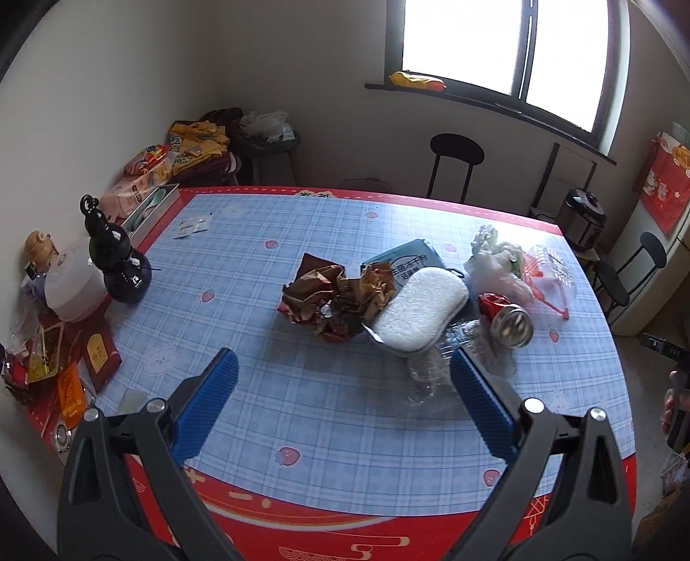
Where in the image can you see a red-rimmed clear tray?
(549, 276)

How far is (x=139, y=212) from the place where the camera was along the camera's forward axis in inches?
22.07

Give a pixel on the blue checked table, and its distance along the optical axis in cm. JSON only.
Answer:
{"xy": [267, 388], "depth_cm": 31.7}

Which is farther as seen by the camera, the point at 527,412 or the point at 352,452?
the point at 352,452

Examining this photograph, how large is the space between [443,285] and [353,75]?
43.98 inches

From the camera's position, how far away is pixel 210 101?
0.99m

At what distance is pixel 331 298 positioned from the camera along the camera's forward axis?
36.4 centimetres

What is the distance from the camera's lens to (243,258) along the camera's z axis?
1.573ft

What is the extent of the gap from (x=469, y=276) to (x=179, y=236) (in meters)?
0.62

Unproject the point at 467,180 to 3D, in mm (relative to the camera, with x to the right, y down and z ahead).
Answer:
(550, -434, 1050)

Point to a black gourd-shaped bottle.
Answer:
[114,263]

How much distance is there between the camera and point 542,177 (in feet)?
3.68

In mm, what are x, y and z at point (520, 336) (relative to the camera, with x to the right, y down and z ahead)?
(226, 77, 284)

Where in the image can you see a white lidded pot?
[71,287]

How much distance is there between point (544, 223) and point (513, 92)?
942 millimetres

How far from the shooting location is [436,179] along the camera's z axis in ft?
4.25

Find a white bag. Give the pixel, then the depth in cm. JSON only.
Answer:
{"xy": [497, 263], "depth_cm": 36.2}

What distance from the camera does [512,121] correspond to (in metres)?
0.96

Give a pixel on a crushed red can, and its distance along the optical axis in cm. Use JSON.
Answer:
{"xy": [506, 317], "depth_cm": 28.7}

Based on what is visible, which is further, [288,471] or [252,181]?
[252,181]

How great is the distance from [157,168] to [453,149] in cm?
116.9

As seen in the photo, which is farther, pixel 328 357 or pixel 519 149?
pixel 519 149

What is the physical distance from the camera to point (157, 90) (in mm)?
649
